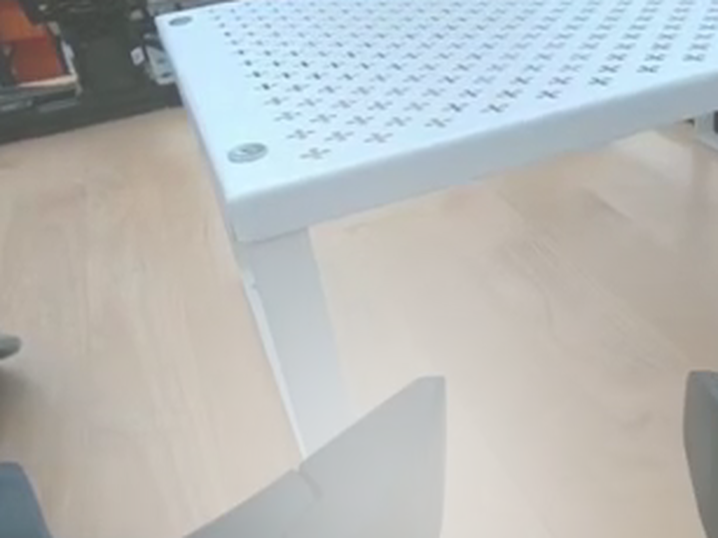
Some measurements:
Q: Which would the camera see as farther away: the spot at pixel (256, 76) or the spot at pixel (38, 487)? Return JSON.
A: {"result": "spot at pixel (38, 487)"}
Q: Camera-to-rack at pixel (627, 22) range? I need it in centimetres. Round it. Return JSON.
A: {"result_cm": 24}
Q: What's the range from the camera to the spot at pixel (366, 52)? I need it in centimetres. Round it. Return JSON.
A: {"result_cm": 26}
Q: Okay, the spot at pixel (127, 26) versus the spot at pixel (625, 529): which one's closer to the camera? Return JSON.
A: {"result": "spot at pixel (625, 529)"}
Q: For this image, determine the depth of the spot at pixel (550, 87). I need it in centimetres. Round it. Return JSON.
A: {"result_cm": 20}
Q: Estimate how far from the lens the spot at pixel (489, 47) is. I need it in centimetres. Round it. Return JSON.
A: {"result_cm": 24}
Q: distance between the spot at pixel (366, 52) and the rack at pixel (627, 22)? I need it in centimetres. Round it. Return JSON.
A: {"result_cm": 9}
